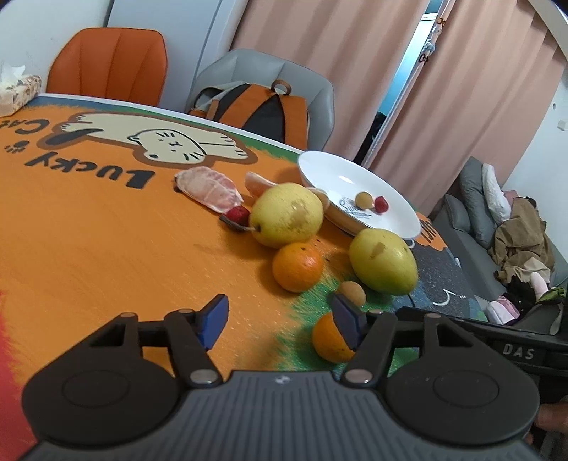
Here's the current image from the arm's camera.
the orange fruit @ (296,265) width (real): 0.042 m
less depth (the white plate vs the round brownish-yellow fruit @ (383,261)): The round brownish-yellow fruit
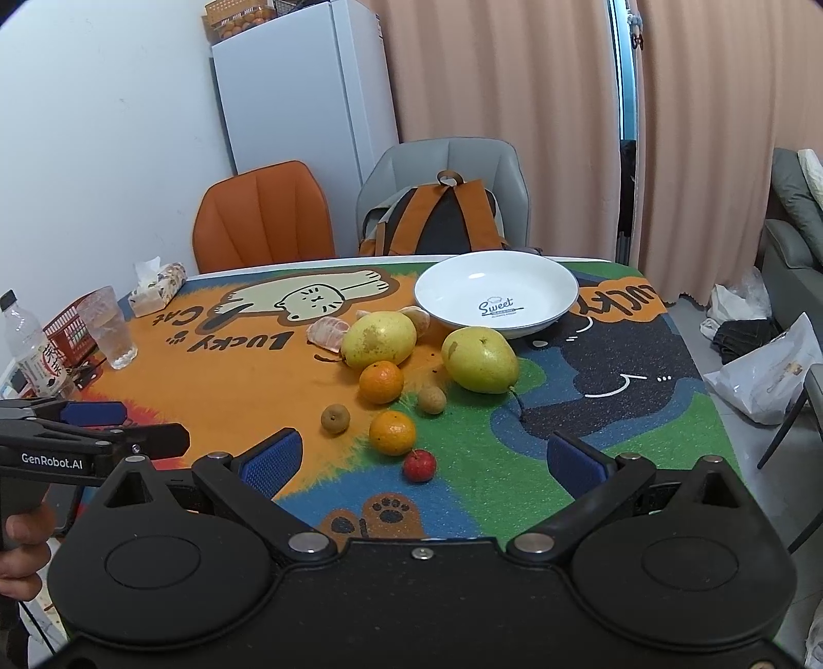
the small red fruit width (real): 0.026 m
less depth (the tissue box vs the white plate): The white plate
